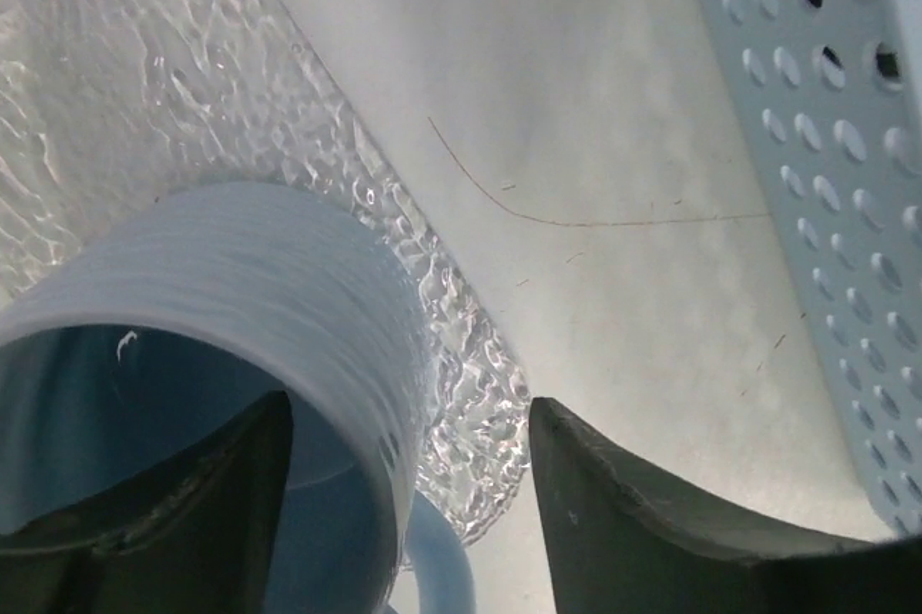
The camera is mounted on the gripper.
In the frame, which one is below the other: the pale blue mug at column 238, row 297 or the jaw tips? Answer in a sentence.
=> The jaw tips appear below the pale blue mug at column 238, row 297 in the frame.
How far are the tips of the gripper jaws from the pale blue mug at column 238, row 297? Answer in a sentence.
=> The distance separating the pale blue mug at column 238, row 297 from the fingertips is 58 millimeters.
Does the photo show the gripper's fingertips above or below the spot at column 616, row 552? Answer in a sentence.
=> The gripper's fingertips appear above the spot at column 616, row 552 in the photo.
